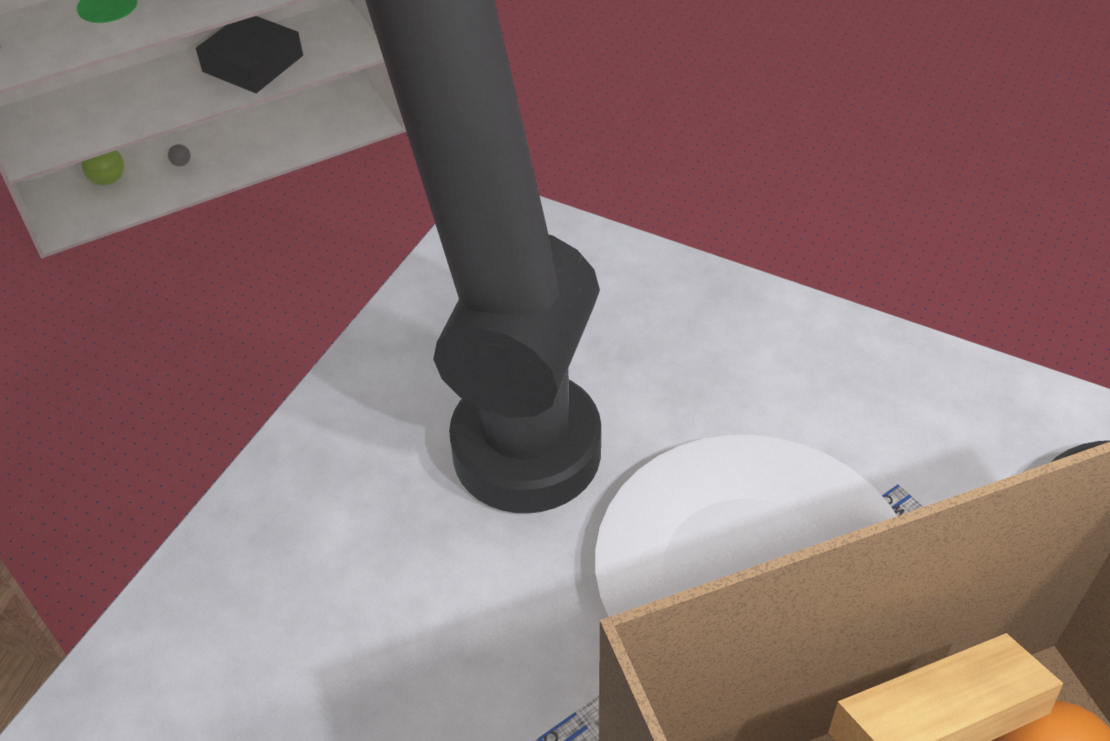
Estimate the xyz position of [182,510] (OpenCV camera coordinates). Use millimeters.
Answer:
(-576, 217, 1912)

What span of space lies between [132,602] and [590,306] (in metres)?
0.346

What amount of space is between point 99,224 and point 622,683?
6.763 feet

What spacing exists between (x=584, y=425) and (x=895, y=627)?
26.3 cm

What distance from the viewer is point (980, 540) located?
0.593 m

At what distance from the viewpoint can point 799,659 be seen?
619 mm

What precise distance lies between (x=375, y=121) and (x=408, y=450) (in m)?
1.769

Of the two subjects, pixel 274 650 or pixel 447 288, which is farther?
pixel 447 288

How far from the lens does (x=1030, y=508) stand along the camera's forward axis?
0.588 m

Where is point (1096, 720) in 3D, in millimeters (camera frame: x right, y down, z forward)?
(268, 173, 611)

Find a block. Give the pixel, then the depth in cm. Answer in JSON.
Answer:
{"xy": [953, 698], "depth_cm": 58.4}

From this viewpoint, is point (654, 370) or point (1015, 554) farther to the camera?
point (654, 370)

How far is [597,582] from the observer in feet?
2.511

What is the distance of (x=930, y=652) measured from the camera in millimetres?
679

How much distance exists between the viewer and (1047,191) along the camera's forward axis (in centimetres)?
234.3

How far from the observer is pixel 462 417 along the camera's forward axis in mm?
831

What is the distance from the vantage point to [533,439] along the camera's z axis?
2.600 feet
